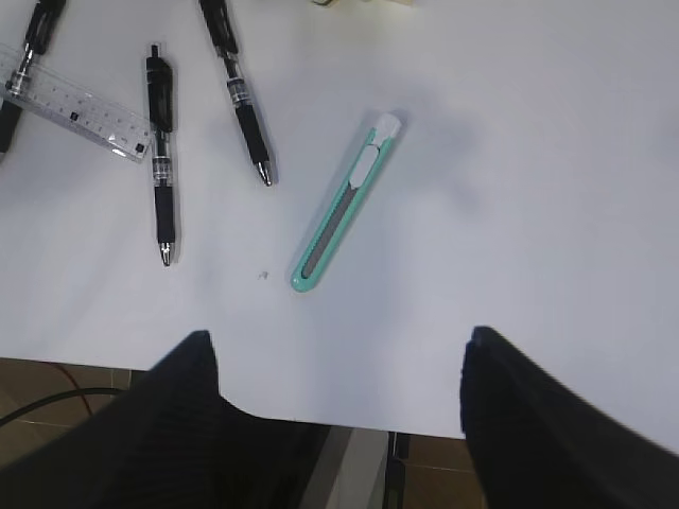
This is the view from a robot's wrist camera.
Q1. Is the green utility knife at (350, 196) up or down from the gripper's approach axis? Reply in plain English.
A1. To aim directly at the green utility knife at (350, 196), the end effector must shift, in its own frame, down.

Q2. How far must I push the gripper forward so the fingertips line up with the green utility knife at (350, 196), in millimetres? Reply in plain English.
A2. Counting only the direction the gripper points, the green utility knife at (350, 196) is ahead of the jaw tips by 212 mm.

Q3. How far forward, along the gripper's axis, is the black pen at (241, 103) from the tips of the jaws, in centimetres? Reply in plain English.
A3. Ignoring sideways offset, the black pen at (241, 103) is ahead of the fingertips along the tool axis by 24.7 cm.

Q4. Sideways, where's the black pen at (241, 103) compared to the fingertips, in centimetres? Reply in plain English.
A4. The left-right offset of the black pen at (241, 103) with respect to the end effector is 5.7 cm left.

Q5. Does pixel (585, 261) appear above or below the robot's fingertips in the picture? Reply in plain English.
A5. Pixel (585, 261) appears above the robot's fingertips in the picture.

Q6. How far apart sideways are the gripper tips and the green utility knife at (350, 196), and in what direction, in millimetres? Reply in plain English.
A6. Laterally, the green utility knife at (350, 196) lies away from the gripper tips by 13 mm right.

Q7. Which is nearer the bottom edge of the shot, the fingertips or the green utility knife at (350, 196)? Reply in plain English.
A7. The fingertips are nearer the bottom of the shot than the green utility knife at (350, 196).

